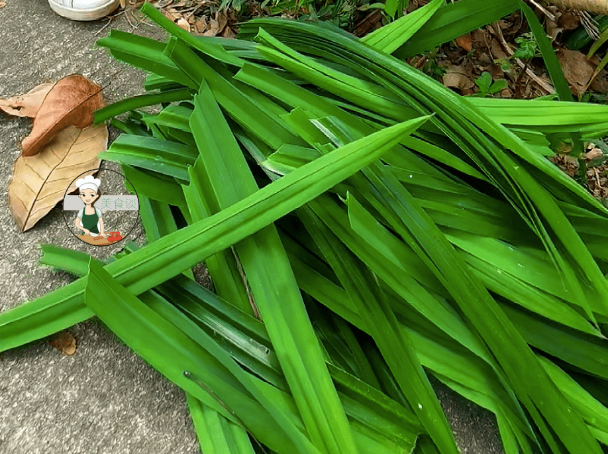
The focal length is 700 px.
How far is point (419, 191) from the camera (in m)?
0.77
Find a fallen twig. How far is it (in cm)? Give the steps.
Pixel: (520, 62)
Endpoints: (491, 26), (550, 93)
Size in pixels = √((550 - 491)² + (93 - 26)²) = 89 px
Physical size ≈ 14.7 cm
Distance from the camera = focal length · physical size / size in pixels = 700 · 14.7 / 89 = 115.6 cm
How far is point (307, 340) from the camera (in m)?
0.69
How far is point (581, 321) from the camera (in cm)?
70.6
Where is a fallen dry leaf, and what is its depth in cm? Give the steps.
Pixel: (53, 172)
Endpoints: (12, 213), (104, 124)
Size in pixels = √((104 - 12)² + (213 - 124)²) = 128 px
Physical size ≈ 16.2 cm
Distance from the camera = focal length · physical size / size in pixels = 700 · 16.2 / 128 = 88.6 cm
